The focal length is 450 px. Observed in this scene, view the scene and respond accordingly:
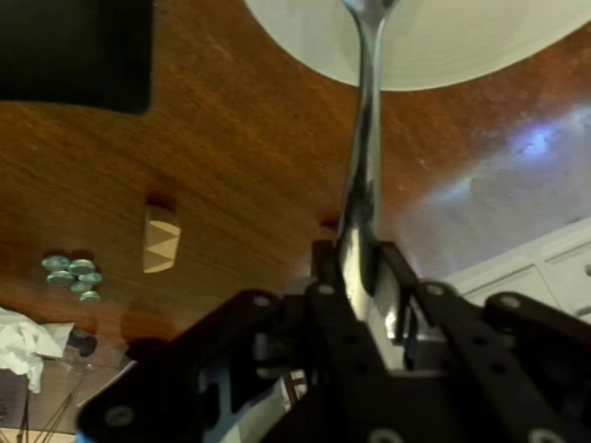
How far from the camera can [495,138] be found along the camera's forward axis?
1.156 feet

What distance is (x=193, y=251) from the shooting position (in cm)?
39.7

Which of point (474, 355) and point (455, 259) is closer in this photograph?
point (474, 355)

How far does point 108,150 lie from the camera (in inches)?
10.93

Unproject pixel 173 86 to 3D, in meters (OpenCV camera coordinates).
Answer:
(-0.068, -0.075, 0.248)

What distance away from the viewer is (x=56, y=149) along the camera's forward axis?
0.267 meters

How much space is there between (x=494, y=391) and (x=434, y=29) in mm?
206

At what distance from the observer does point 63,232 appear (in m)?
0.336

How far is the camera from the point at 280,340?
0.119m

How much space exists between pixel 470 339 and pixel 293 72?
19.8 cm

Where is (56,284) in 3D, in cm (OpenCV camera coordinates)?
(-20.8, 5.5, 38.2)

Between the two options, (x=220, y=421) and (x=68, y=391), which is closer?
(x=220, y=421)

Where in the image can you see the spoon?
[365, 135]

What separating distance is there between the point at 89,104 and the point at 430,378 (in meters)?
0.191

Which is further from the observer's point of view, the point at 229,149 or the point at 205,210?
the point at 205,210

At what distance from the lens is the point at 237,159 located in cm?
31.0

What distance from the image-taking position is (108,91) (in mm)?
206

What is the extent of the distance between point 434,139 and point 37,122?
0.264m
